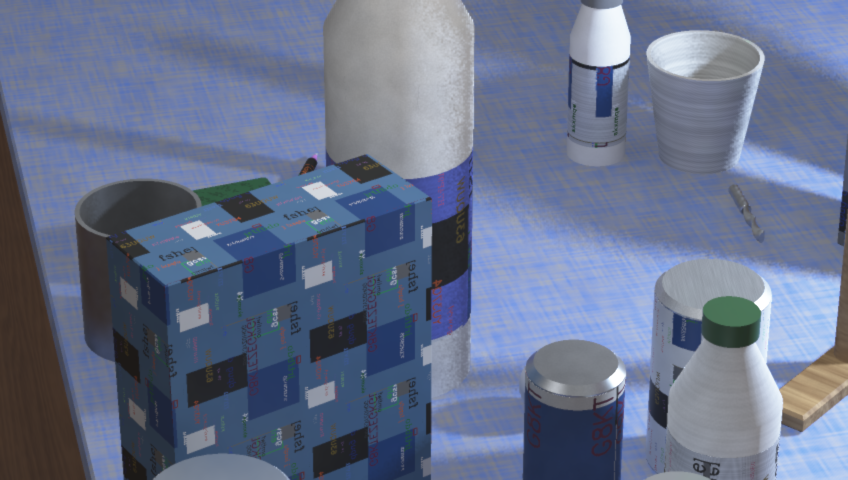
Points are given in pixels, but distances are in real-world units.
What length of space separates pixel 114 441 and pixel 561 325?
0.996 ft

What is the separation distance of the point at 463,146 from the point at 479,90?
44.1 cm

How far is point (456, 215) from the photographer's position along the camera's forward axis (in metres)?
1.473

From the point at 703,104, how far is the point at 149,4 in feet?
1.709

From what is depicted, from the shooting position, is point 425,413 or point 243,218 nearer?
point 243,218

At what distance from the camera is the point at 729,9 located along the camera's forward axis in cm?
202.3

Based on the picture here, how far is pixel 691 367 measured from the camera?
1.289 m

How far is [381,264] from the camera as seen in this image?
4.308 ft

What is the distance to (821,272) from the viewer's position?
1656 mm

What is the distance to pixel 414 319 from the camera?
1344 mm

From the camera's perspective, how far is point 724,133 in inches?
69.17

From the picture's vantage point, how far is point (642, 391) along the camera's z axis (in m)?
1.531

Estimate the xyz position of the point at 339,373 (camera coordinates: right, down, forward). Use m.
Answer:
(-0.045, 0.071, 1.328)

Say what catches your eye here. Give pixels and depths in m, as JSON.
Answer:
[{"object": "cup", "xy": [702, 97], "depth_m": 1.735}, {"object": "bottle", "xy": [725, 400], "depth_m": 1.276}]

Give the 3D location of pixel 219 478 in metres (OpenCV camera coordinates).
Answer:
(-0.102, 0.119, 1.242)

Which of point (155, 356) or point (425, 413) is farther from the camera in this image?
point (425, 413)

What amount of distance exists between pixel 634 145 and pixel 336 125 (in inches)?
16.56
